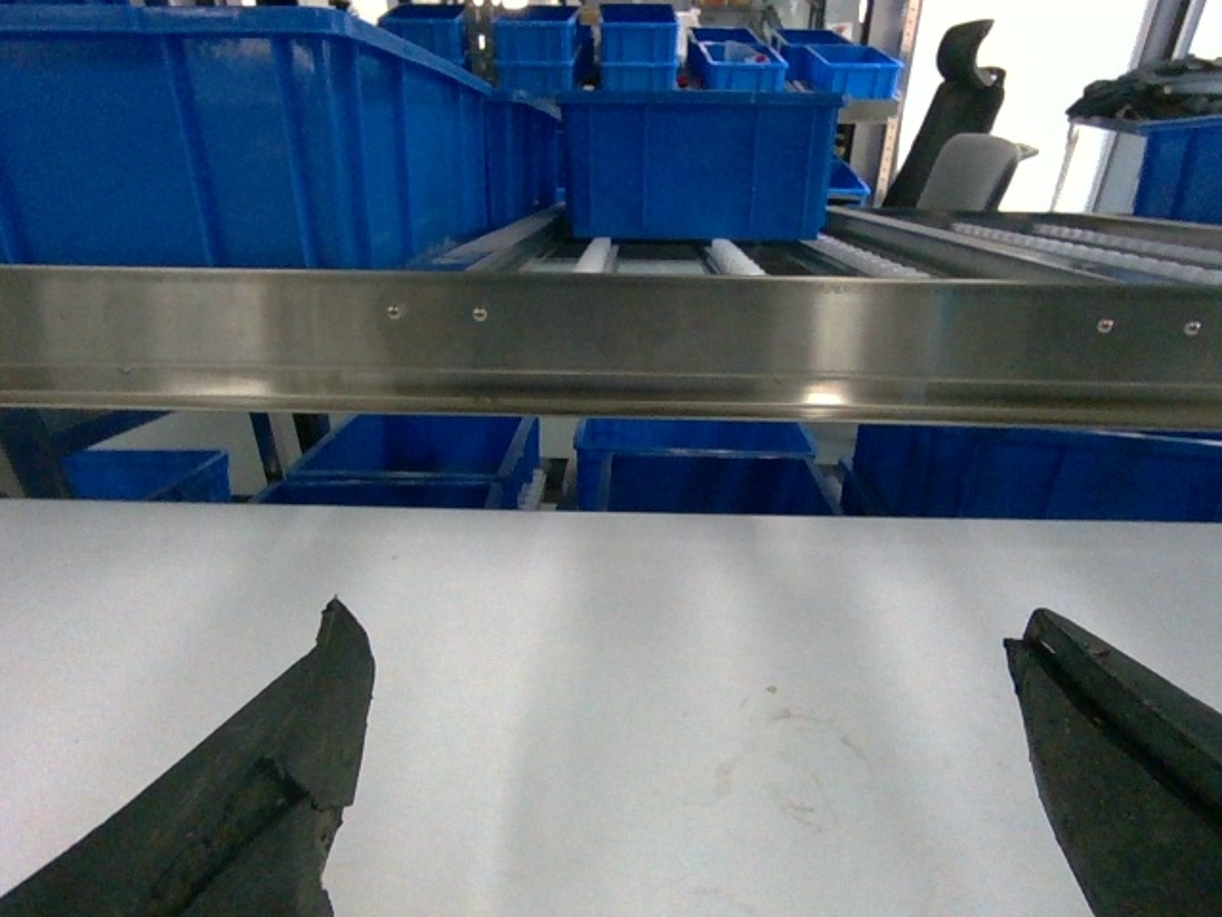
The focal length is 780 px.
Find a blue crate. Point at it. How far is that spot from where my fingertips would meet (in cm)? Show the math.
Where the fingertips would meet: pixel (697, 654), depth ≈ 10.0 cm
Blue crate: pixel (766, 144), depth ≈ 88.7 cm
Forward = object depth - fingertip depth = 88.7 - 10.0 = 78.7 cm
Right of the fingertips ≈ 14.7 cm
Down from the fingertips ≈ -40.8 cm
Total distance = √(forward² + right² + down²) = √(78.7² + 14.7² + (-40.8)²) = 89.9 cm
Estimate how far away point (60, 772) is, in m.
0.386
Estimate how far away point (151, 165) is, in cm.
48.4
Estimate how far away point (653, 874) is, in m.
0.341
